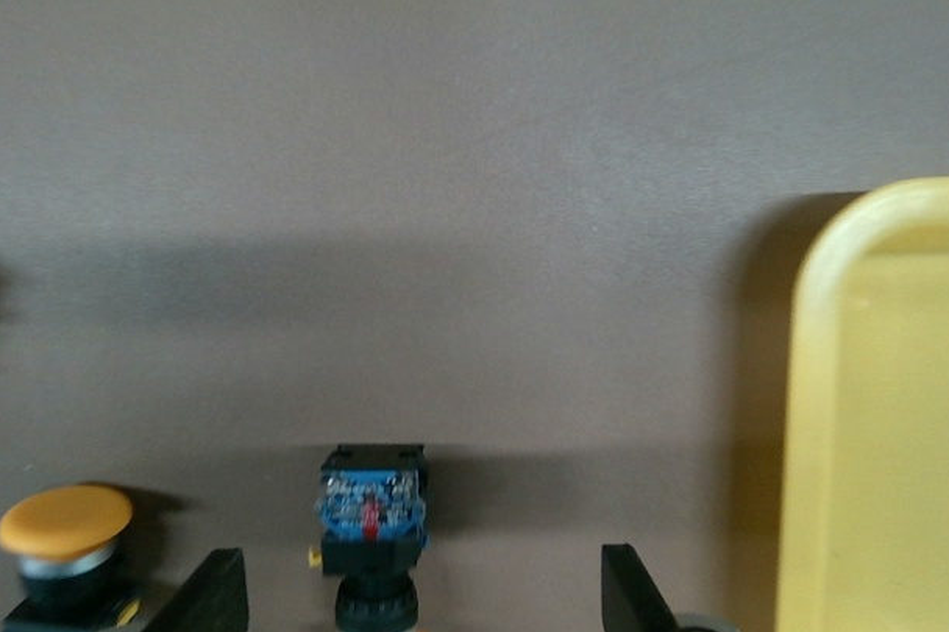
Prompt: With respect to the gripper, is the yellow button at (60,523) located on the left or on the right?
Response: left

Prompt: With respect to the gripper, is the yellow tray at (871,475) located on the left or on the right?
Response: right

Prompt: Along the approach direction, how far is the yellow tray at (871,475) past the fingertips in centimeters? Just the number.
Response: 5.8

Prompt: I need the approach-axis distance from the fingertips to the yellow button at (60,523). In centimeters, please. Just the number.
Response: 4.2

